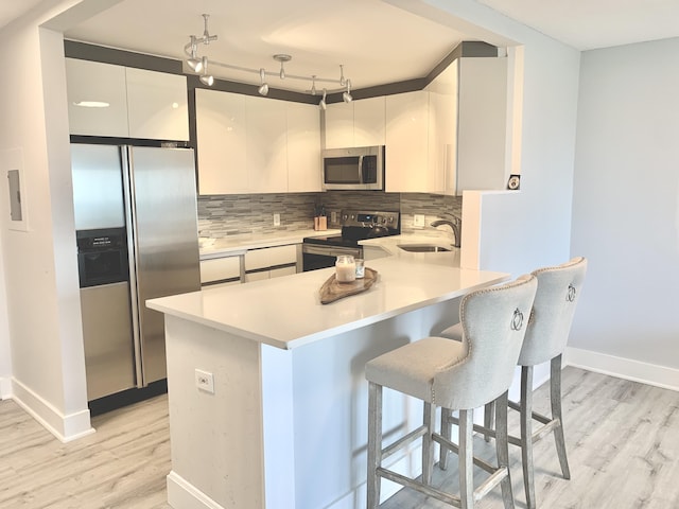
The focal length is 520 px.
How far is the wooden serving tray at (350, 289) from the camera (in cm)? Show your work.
Edge pixels: (318, 292), (378, 272)
Real size ≈ 27.5 cm
Size in the image = √((378 - 318)² + (292 - 272)²) = 63 px
Distance = focal length · real size / size in the image = 520 · 27.5 / 63 = 227.0 cm
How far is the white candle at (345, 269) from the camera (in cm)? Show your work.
Edge pixels: (345, 255), (345, 283)
Real size ≈ 13.1 cm
Size in the image = 283 - 255 = 28 px
Distance = focal length · real size / size in the image = 520 · 13.1 / 28 = 243.3 cm
